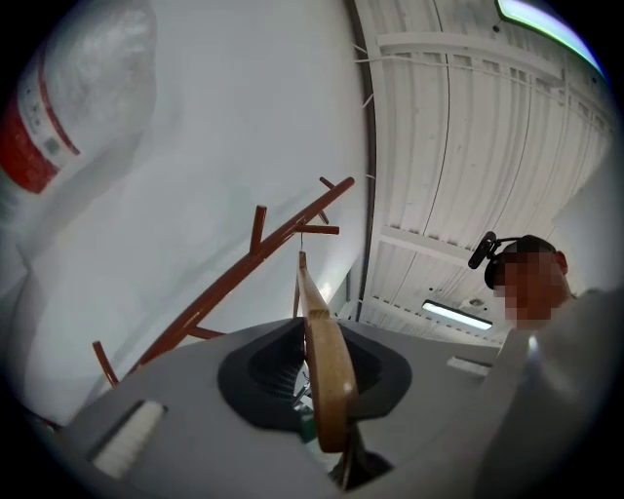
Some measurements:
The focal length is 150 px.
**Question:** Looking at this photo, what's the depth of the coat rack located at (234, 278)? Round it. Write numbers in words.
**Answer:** nine inches

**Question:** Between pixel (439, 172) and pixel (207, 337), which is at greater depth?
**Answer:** pixel (439, 172)

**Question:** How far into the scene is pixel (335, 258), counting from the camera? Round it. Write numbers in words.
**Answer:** forty-nine inches

